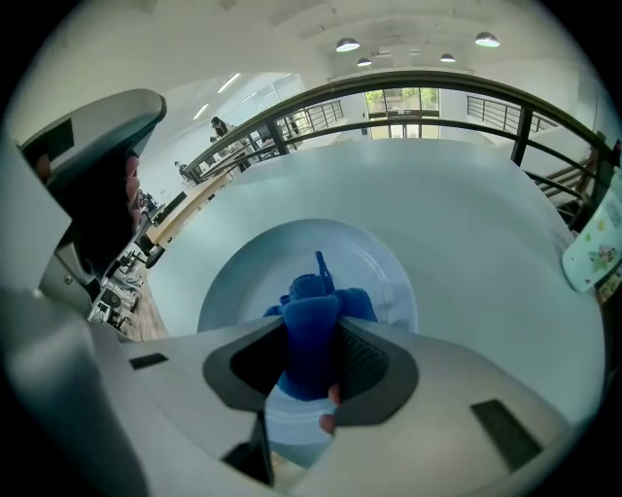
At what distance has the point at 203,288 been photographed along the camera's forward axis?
0.239m

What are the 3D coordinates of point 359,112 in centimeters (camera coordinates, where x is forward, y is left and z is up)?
(479.6, -204.7, 554.1)

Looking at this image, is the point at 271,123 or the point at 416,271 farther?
the point at 271,123

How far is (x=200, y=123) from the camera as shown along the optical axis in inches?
152.97

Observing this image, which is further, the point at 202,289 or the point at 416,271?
the point at 202,289

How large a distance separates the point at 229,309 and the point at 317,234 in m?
0.167

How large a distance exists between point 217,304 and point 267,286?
80 millimetres

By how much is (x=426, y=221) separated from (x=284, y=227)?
0.715 ft

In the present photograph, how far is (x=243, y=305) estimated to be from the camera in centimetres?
18.7

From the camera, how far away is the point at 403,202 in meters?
0.224

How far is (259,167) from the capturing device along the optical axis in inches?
27.40

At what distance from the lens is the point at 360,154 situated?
1.367 ft

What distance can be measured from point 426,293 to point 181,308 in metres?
0.408

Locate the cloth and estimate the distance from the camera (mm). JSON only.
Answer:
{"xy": [309, 329], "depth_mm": 84}

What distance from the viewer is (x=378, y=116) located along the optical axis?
4787mm

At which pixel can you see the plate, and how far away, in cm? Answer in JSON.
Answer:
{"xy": [243, 277], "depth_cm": 21.0}

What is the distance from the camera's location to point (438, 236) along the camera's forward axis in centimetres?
16.3

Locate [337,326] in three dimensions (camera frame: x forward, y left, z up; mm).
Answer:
(89, -18, -57)

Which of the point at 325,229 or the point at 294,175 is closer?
the point at 325,229
